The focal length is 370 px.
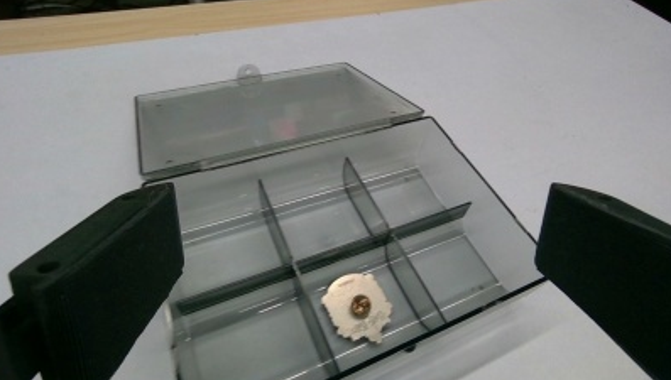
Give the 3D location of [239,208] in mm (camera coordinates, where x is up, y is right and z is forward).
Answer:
(-12, -61, 231)

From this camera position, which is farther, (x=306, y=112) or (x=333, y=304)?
(x=306, y=112)

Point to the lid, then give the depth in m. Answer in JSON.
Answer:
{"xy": [272, 117], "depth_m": 0.285}

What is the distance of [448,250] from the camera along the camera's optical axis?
234mm

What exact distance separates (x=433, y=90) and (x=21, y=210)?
1.051 feet

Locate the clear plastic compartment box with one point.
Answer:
(330, 244)

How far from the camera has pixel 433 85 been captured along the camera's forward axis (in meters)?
0.34

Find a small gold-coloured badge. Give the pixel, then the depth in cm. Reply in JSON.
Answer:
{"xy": [357, 304], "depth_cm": 20.0}

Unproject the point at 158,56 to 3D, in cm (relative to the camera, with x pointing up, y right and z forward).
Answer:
(11.8, -15.6, 32.0)

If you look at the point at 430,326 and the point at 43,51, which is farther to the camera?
the point at 43,51

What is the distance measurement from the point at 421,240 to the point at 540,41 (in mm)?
332

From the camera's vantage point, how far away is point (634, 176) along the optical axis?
0.30 meters

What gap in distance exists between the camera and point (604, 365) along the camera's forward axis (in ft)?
0.66

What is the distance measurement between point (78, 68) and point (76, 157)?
0.10 m

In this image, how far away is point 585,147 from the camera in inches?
12.38

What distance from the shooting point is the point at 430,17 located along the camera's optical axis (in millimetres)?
423

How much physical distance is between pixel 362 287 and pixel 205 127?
0.16 meters

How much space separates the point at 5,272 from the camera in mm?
192

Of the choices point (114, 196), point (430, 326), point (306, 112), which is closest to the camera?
point (430, 326)

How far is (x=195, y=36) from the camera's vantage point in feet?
1.13
